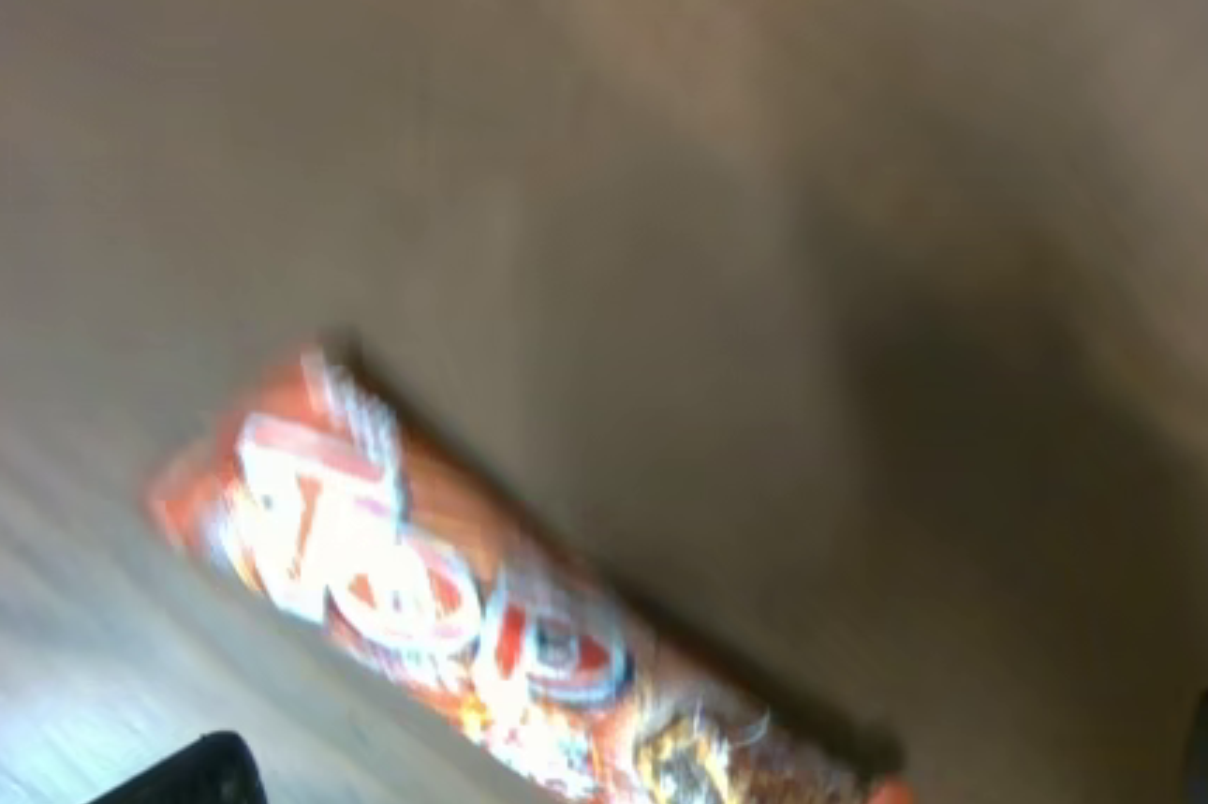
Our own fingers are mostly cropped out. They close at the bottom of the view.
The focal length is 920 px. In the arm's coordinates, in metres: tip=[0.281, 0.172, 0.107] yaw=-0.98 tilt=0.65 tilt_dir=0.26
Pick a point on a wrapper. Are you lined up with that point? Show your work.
Wrapper: pixel (321, 498)
Spot straight below the gripper: (583, 710)
Gap right in the picture ≈ -0.056 m
Gap up in the picture ≈ 0.044 m
Picture right, in the arm's axes = (cos(yaw), sin(yaw)) = (cos(-0.98), sin(-0.98)) = (0.557, -0.830)
Picture up, in the arm's axes = (-sin(yaw), cos(yaw)) = (0.830, 0.557)
Move = gap right * picture right + gap up * picture up = -0.056 * (0.557, -0.830) + 0.044 * (0.830, 0.557) = (0.005, 0.071) m
Target = tip + move = (0.281, 0.172) + (0.005, 0.071) = (0.286, 0.243) m
Distance to move = sqrt(0.005^2 + 0.071^2) = 0.071 m
Lined up (within 0.02 m)? 0.071 >= 0.02, so no
